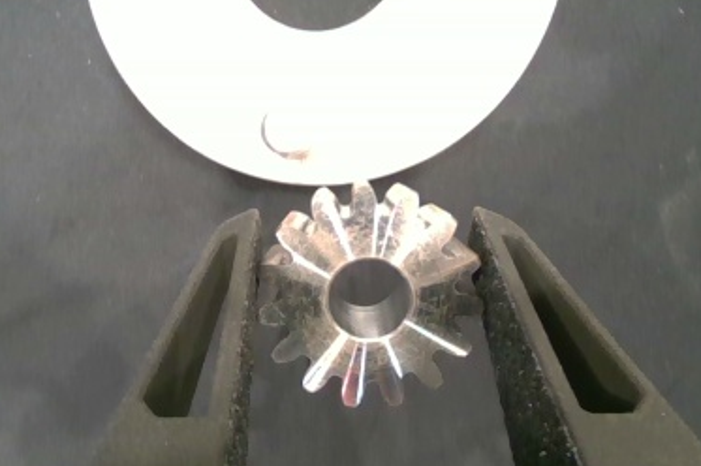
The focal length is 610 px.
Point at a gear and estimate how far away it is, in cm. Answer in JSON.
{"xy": [346, 245], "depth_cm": 10.9}
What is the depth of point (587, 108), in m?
0.178
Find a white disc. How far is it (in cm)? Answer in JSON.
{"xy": [312, 108], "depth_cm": 17.9}
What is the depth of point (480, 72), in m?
0.174
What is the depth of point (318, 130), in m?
0.179
